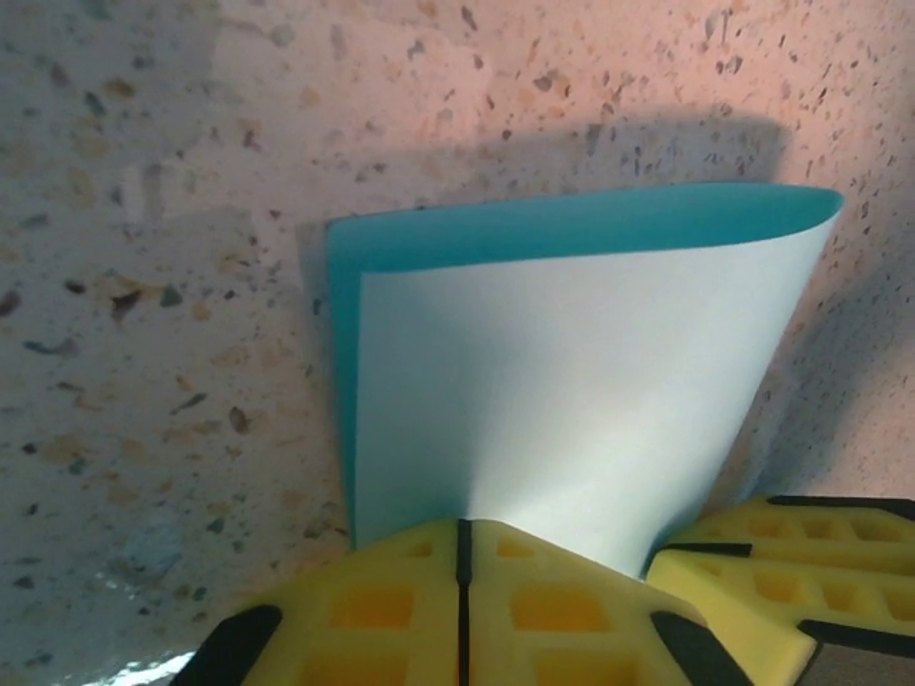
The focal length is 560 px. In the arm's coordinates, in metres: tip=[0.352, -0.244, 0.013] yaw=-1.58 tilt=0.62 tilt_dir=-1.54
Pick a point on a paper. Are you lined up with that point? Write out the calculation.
Paper: pixel (554, 358)
Going straight down, the gripper lands at: (452, 532)
Offset right in the picture ≈ 0.017 m
Offset up in the picture ≈ 0.031 m
Picture right, in the arm's axes = (cos(yaw), sin(yaw)) = (cos(-1.58), sin(-1.58)) = (-0.009, -1.000)
Picture up, in the arm's axes = (-sin(yaw), cos(yaw)) = (1.000, -0.009)
Move = offset right × picture right + offset up × picture up = 0.017 × (-0.009, -1.000) + 0.031 × (1.000, -0.009) = (0.031, -0.017) m
New position = tip + move = (0.352, -0.244) + (0.031, -0.017) = (0.383, -0.261) m
Length of the move = √(0.031² + (-0.017)²) = 0.035 m
Lined up (within 0.02 m)? 0.035 ≥ 0.02, so no
